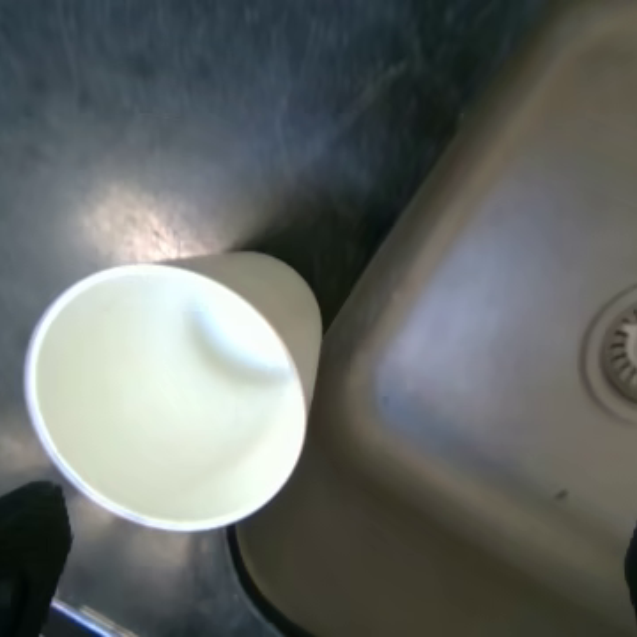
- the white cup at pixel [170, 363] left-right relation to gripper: Left
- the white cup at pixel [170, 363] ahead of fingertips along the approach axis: 11.1cm
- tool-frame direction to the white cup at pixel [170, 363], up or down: Down
